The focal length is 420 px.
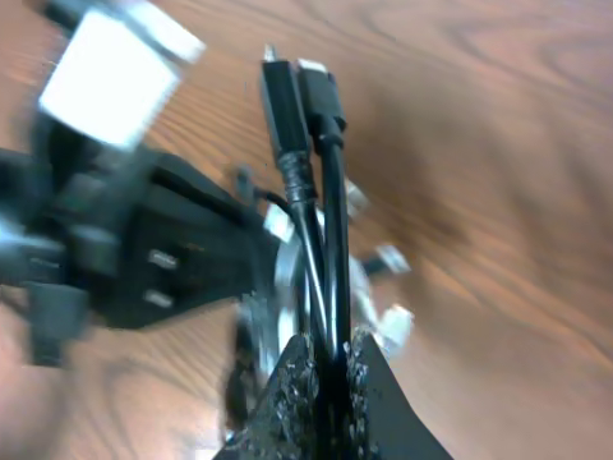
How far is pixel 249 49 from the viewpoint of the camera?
502 millimetres

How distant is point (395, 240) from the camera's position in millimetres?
357

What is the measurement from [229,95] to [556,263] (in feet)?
1.243

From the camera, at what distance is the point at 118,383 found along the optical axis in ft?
1.295

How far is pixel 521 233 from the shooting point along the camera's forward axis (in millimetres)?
325

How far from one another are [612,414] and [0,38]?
935 millimetres

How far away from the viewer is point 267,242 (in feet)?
0.622

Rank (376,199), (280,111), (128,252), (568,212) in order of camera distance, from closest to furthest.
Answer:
(280,111), (128,252), (568,212), (376,199)

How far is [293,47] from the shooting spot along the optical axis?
0.480 metres

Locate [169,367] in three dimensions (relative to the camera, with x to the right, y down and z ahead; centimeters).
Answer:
(-12.5, 12.5, 38.3)

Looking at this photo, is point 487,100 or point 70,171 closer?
point 70,171

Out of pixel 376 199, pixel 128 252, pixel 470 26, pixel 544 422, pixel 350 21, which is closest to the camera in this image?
pixel 128 252

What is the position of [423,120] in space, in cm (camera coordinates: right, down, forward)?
(11.2, -10.5, 39.1)

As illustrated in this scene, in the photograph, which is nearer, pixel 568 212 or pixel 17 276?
pixel 17 276

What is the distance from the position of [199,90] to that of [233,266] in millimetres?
383

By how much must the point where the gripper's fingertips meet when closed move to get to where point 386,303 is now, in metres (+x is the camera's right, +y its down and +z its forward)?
(0.062, 0.026, 0.246)

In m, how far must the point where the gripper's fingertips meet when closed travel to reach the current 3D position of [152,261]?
0.100

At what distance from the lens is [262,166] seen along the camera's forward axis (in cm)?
43.2

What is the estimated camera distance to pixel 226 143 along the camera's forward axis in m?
0.458

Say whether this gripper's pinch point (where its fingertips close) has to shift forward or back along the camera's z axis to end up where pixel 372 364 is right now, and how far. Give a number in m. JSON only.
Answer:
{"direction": "back", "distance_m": 0.019}

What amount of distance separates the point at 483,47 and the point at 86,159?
0.382 metres

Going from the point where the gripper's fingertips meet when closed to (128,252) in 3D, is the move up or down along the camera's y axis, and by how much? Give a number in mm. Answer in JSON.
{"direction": "up", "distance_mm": 26}

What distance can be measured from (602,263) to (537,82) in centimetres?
17.5

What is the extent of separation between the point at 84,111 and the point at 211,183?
69 mm

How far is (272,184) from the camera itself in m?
0.420

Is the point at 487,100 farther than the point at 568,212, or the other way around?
the point at 487,100

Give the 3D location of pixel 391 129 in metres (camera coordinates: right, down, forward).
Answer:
(0.083, -0.097, 0.399)
